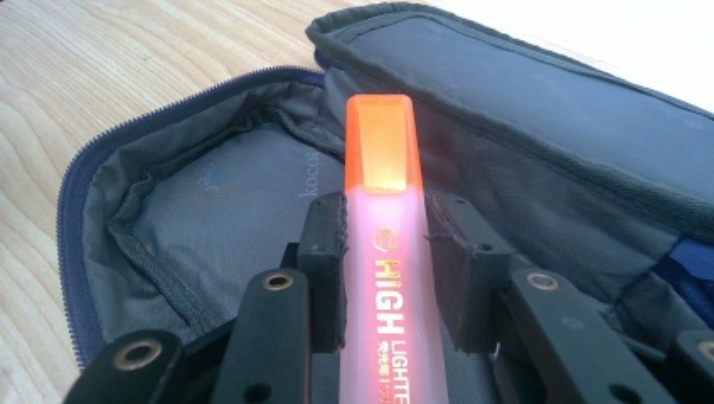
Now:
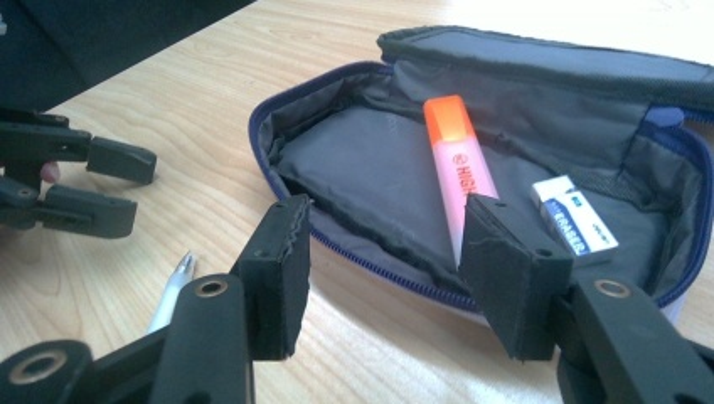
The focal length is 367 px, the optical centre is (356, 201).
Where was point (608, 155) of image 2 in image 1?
[603, 282]
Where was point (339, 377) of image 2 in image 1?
out of view
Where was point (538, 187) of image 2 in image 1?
hidden
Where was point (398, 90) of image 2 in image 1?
[328, 111]
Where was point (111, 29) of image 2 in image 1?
out of view
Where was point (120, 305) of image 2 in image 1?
out of view
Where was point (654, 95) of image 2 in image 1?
[693, 223]
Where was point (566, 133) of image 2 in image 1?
[548, 235]
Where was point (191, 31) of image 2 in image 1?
out of view
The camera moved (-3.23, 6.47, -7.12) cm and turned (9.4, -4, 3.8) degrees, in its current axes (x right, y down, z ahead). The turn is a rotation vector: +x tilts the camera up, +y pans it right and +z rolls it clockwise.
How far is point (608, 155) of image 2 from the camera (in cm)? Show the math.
Same point in image 1: (603, 282)
Lens distortion: small
Corrected for the turn = (603, 282) rotated by (-9.4, 4, -3.8) degrees = (664, 335)
Disparity in y = 335 - 155 = 180 px
Pixels from centre = 335 - 201 = 134 px
Depth = (focal length · move down - pixels from centre · move ahead) / disparity = (367 · 6.47 - 134 · (-7.12)) / 180 = (2374.49 - (-954.08)) / 180 = 3328.57 / 180 = 18.5 cm
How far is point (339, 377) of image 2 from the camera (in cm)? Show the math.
Same point in image 1: out of view, so can't triangulate
Estimated depth ≈ 15.0 cm
